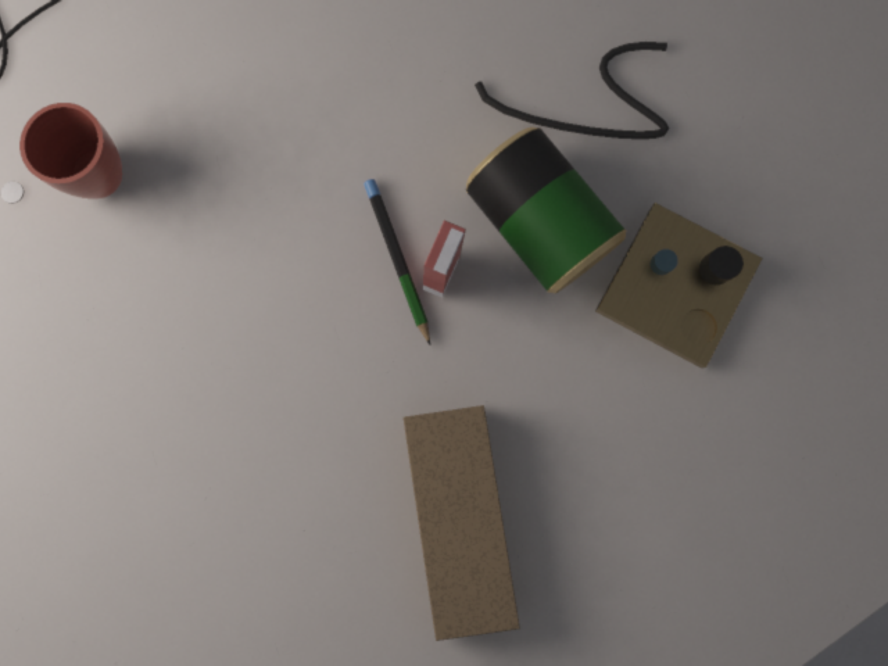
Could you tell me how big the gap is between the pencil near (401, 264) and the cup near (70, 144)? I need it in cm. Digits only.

19.6

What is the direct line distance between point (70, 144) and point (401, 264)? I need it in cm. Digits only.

28.6

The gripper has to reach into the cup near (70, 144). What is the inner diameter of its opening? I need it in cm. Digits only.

5.6

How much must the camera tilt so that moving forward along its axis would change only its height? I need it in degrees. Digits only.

8

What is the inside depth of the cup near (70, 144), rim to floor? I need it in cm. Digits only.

7.0

